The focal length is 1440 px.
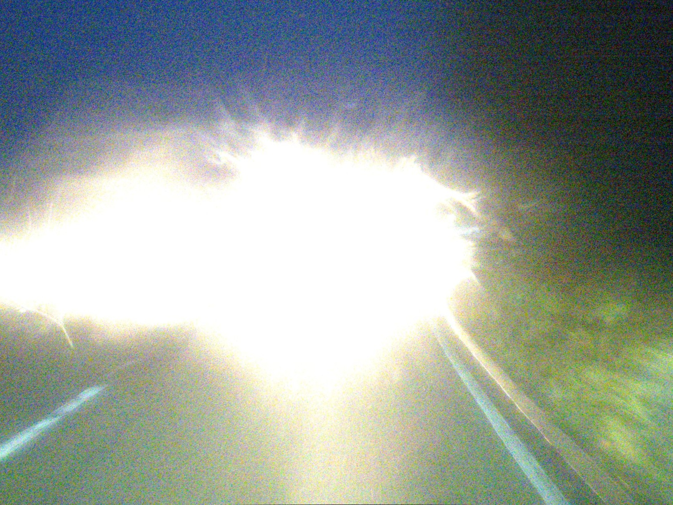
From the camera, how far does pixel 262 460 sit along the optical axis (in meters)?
9.44

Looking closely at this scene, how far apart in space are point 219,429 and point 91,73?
50.9 ft

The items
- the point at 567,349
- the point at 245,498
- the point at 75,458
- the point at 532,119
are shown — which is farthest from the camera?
the point at 532,119

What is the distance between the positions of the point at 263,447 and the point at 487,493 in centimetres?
200

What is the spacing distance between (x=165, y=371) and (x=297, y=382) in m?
1.45

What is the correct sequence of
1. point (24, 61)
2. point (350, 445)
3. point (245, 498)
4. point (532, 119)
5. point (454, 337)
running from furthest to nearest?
point (532, 119)
point (24, 61)
point (454, 337)
point (350, 445)
point (245, 498)

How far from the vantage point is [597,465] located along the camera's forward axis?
876 cm

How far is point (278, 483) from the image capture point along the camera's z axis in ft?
27.5

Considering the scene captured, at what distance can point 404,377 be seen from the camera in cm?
1441

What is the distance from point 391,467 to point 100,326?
55.2ft

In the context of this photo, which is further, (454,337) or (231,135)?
(231,135)

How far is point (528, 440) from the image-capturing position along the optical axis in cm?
1058

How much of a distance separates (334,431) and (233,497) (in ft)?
8.91

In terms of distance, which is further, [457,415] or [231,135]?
[231,135]

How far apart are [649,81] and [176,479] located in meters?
13.4

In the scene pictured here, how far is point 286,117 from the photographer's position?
52.7 metres

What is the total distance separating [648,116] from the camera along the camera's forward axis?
67.8ft

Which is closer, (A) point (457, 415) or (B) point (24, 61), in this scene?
(A) point (457, 415)

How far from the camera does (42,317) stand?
2534 centimetres

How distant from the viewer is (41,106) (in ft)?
82.6

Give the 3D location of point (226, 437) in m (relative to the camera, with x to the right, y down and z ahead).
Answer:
(-0.79, 1.32, 10.37)

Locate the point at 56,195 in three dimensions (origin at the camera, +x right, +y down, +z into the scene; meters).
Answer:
(-4.92, -1.00, 25.34)

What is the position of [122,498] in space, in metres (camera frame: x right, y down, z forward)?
(-1.20, 1.36, 8.07)
